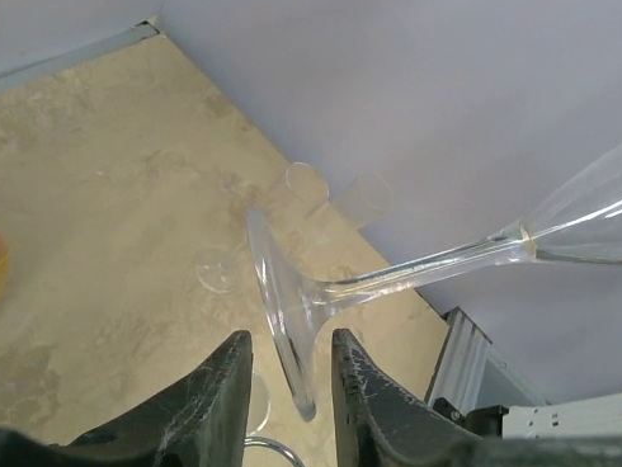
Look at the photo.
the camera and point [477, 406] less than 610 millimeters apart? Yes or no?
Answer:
no
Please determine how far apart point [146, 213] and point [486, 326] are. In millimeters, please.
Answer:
Estimated: 636 millimeters.
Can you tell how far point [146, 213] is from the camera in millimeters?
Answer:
636 millimeters, roughly.
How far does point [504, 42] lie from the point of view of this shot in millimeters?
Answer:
About 643 millimeters from the camera.
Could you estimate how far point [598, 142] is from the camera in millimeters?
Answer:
652 millimeters, roughly.
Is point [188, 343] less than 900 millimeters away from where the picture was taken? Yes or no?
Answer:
yes
